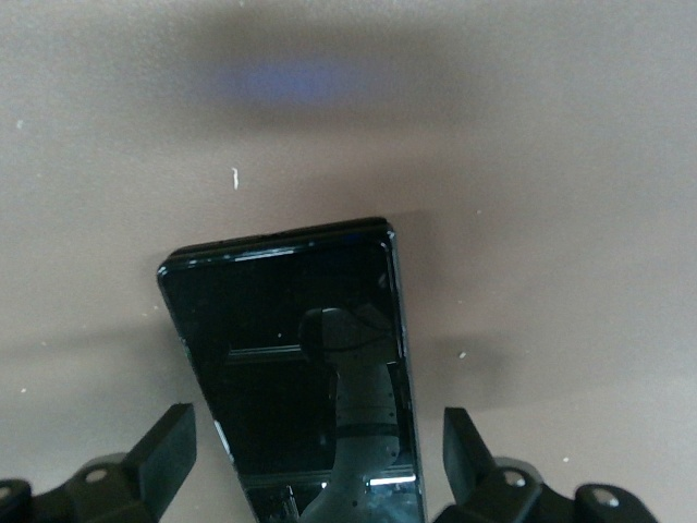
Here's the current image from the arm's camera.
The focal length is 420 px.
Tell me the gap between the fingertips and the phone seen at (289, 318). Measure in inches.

2.1

